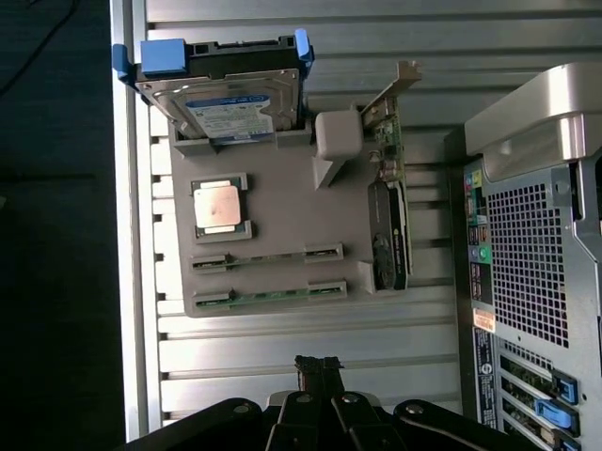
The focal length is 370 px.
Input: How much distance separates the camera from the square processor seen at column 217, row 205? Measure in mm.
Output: That's 353mm.
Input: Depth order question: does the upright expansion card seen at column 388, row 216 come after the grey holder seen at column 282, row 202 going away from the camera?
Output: no
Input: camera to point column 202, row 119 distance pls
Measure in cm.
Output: Close to 28.9cm.
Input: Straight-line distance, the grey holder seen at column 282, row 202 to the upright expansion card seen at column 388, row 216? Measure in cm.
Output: approx 11.2cm
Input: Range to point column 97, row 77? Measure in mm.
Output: Looks like 1250mm.
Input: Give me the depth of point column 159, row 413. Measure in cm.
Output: That's 36.5cm.
